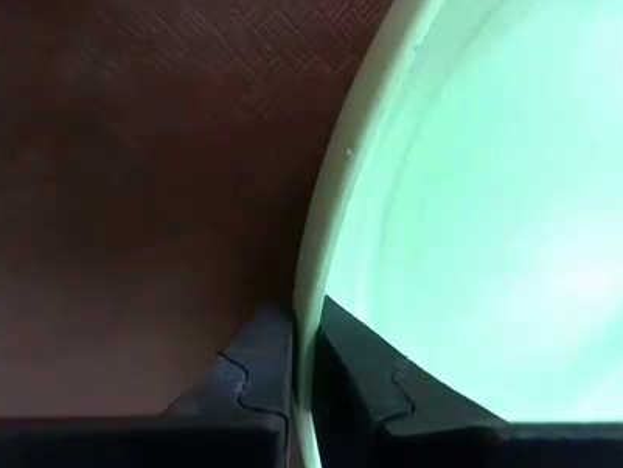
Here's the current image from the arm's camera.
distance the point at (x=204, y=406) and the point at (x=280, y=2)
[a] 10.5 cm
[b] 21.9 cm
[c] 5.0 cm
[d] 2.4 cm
a
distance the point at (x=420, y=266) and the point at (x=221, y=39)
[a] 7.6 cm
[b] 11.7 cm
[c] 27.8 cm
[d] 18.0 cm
a
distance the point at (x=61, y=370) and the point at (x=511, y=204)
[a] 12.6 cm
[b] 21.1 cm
a
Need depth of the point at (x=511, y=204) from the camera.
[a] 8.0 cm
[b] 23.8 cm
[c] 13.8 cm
c
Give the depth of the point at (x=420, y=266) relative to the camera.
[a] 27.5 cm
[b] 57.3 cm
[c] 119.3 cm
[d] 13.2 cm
d
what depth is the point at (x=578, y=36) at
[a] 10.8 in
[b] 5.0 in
b
